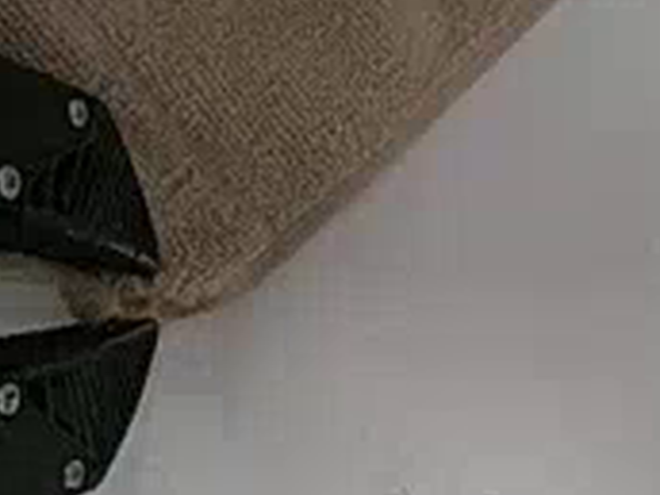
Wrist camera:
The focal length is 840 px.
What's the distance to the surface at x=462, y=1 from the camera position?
~0.217 metres

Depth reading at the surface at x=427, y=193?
~0.227 metres

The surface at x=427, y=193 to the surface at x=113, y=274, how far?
~0.083 metres

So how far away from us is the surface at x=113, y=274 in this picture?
~0.202 metres

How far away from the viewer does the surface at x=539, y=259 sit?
~0.237 metres

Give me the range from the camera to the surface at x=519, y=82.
~0.231 metres

